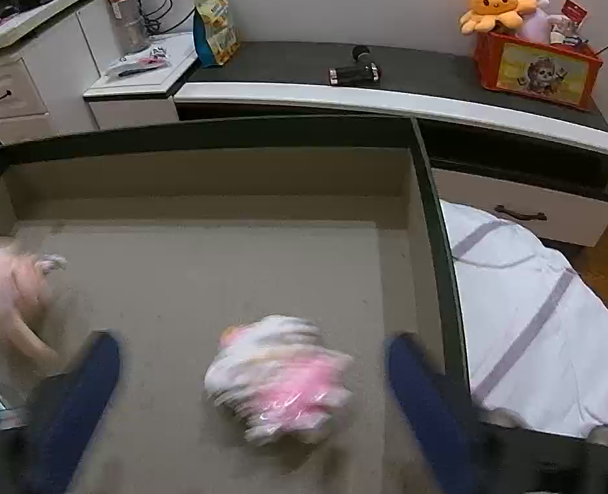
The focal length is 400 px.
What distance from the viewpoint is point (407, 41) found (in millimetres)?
1059

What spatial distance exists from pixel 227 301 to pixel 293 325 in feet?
0.187

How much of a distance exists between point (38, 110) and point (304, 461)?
43.28 inches

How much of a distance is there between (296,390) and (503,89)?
40.61 inches

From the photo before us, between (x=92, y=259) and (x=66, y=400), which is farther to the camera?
(x=92, y=259)

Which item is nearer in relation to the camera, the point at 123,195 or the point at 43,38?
the point at 123,195

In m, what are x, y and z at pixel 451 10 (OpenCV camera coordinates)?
(0.445, -0.663, 0.948)

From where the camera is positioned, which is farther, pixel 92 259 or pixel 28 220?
pixel 28 220

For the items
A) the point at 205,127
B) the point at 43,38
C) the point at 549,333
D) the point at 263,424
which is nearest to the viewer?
the point at 263,424

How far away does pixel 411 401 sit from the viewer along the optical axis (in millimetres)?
99

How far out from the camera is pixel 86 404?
8.2cm

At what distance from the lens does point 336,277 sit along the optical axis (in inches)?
8.07

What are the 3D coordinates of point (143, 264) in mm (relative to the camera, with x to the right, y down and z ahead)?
(-91, 11, 215)

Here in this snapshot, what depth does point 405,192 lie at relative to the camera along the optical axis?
219mm

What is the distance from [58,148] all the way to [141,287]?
11.4 centimetres

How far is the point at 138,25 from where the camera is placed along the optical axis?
1068 millimetres

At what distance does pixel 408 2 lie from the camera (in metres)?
0.967

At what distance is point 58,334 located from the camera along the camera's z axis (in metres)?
0.186

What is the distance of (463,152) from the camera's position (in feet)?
2.945

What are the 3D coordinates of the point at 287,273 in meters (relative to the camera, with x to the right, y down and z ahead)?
(-0.009, 0.014, 0.208)

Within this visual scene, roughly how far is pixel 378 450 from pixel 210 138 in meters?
0.180

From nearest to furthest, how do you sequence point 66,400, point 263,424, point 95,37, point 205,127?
1. point 66,400
2. point 263,424
3. point 205,127
4. point 95,37

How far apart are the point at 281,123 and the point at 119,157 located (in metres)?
0.104
